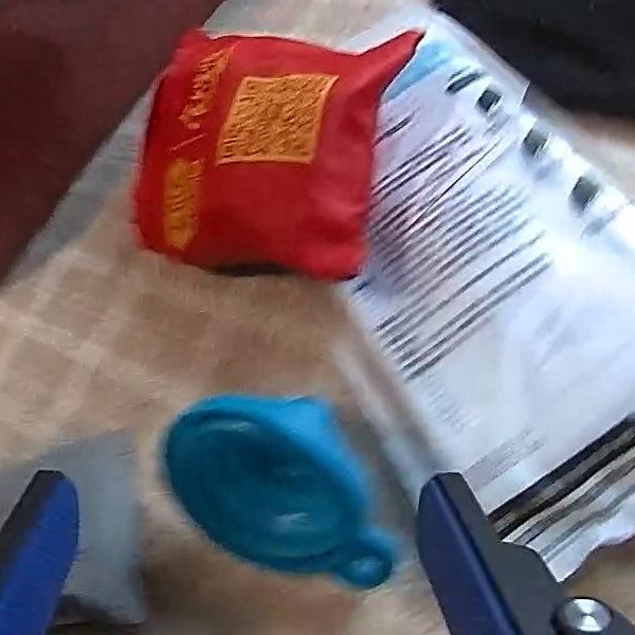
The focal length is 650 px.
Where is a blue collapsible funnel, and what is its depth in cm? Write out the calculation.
Pixel: (267, 490)
Edge pixels: (160, 458), (377, 502)
Size in the image = sqrt((377 - 160)**2 + (502 - 458)**2) = 221 px
True size ~ 6.3 cm
Distance = focal length * true size / size in the image = 650 * 6.3 / 221 = 18.5 cm
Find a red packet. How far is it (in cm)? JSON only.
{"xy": [257, 158], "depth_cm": 21.1}
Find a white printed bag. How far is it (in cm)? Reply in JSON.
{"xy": [549, 287], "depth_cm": 18.6}
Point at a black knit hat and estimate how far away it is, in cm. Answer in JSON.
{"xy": [624, 34], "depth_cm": 22.8}
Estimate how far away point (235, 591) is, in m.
0.195
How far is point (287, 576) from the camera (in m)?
0.192
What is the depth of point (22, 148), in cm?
28.8
